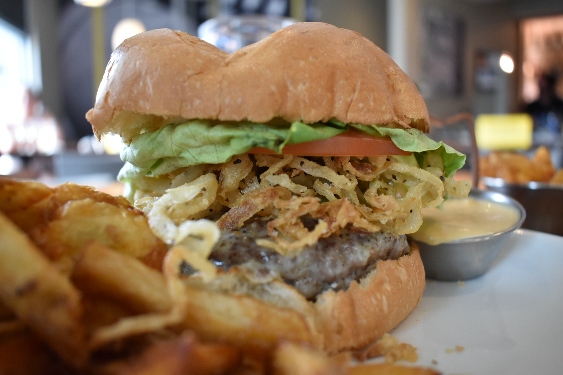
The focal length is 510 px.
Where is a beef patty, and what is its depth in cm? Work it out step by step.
Pixel: (312, 259)
Opposite edges: (211, 255), (407, 253)
Apparent span = √((407 - 211)² + (255 - 253)²) = 196 px
True span ≈ 6.8 cm
Distance = focal length · true span / apparent span = 510 · 6.8 / 196 = 17.7 cm
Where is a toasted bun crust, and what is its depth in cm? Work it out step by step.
Pixel: (255, 81)
Opposite edges: (100, 84), (410, 81)
Apparent span = √((410 - 100)² + (84 - 81)²) = 310 px
True span ≈ 11.0 cm
Distance = focal length · true span / apparent span = 510 · 11.0 / 310 = 18.1 cm
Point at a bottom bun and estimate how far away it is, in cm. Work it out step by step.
Pixel: (304, 316)
Opposite edges: (186, 318), (420, 296)
Apparent span = √((420 - 186)² + (318 - 296)²) = 235 px
True span ≈ 7.6 cm
Distance = focal length · true span / apparent span = 510 · 7.6 / 235 = 16.5 cm
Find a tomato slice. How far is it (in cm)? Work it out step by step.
Pixel: (340, 146)
Opposite edges: (248, 150), (411, 153)
Apparent span = √((411 - 248)² + (153 - 150)²) = 163 px
True span ≈ 6.0 cm
Distance = focal length · true span / apparent span = 510 · 6.0 / 163 = 18.8 cm
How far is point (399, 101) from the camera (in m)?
0.210
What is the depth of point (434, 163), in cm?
22.6
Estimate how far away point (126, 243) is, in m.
0.162
